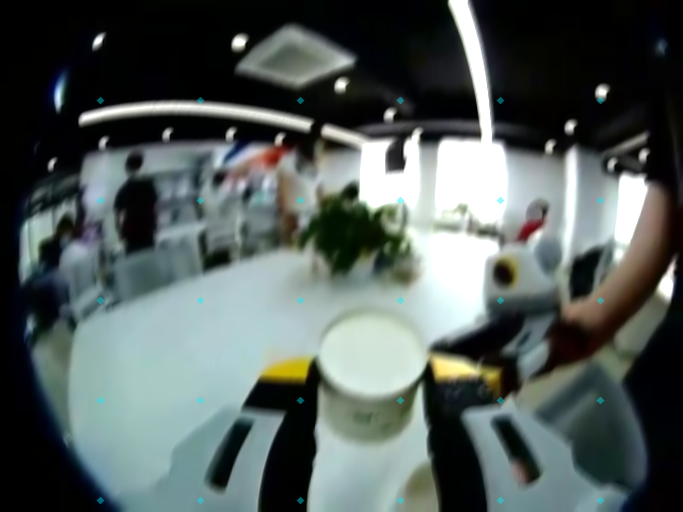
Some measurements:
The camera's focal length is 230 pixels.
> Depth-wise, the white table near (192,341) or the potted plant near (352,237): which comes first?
white table
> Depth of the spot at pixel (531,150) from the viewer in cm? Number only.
357
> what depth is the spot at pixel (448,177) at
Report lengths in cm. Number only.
480
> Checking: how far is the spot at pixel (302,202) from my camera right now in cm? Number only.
149
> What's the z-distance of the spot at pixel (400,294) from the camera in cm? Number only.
75
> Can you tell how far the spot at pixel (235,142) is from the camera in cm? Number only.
416
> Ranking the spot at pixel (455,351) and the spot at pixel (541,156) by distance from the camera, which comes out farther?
spot at pixel (541,156)
